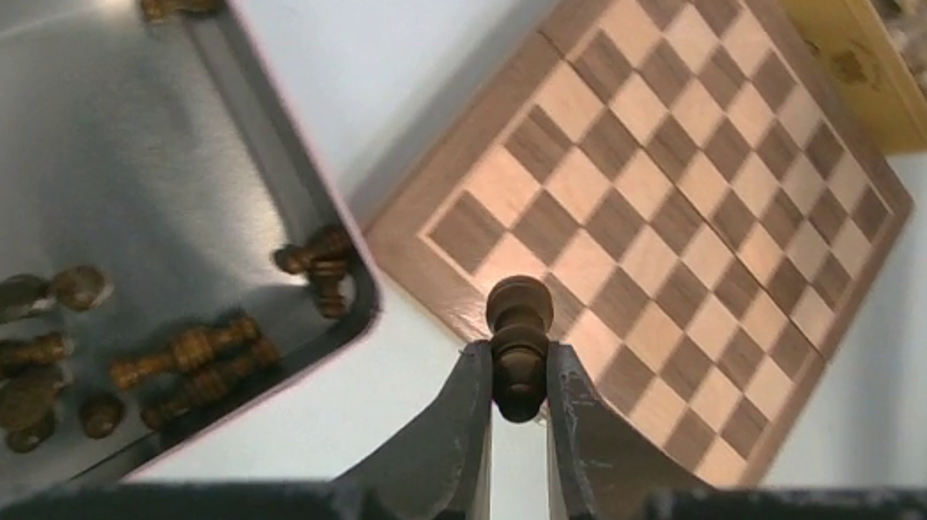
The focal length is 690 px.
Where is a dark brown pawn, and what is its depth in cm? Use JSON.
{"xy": [101, 412], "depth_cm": 25.9}
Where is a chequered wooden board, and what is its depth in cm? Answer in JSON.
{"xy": [662, 161], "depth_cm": 38.4}
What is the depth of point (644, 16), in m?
0.377
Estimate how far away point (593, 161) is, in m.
0.362
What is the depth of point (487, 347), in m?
0.145
